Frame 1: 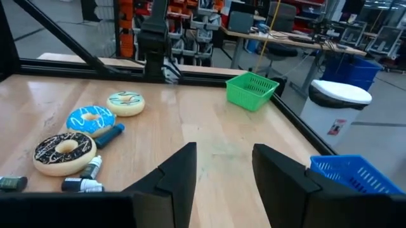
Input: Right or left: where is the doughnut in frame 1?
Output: left
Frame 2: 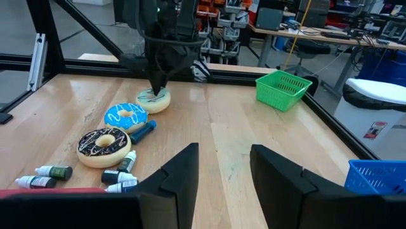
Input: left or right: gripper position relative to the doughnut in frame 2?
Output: right
